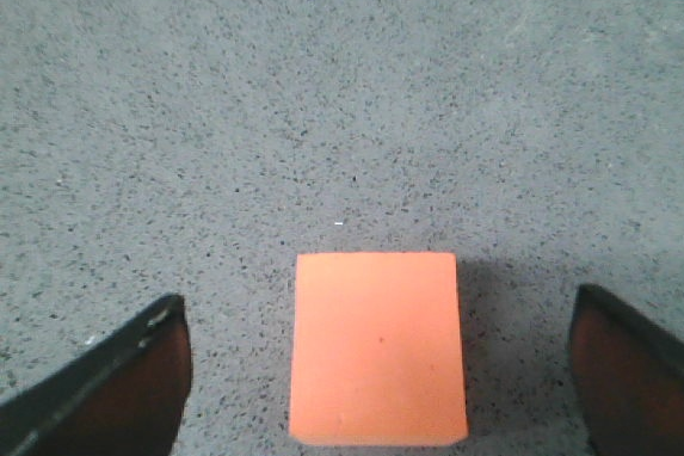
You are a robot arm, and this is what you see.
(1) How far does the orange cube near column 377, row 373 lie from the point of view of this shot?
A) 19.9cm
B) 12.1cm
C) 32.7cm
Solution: A
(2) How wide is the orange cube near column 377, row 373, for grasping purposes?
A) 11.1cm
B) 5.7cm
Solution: B
